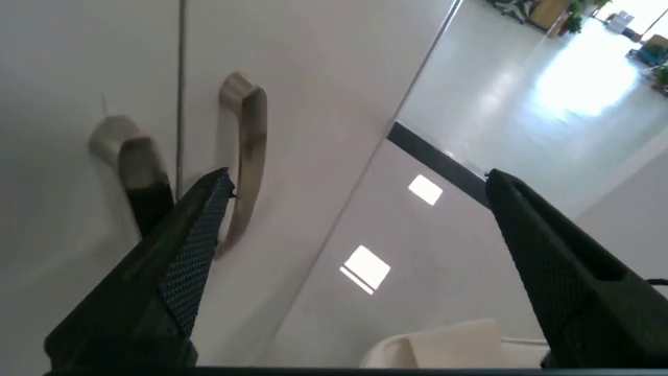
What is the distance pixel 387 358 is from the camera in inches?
11.58

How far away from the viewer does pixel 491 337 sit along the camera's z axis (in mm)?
285
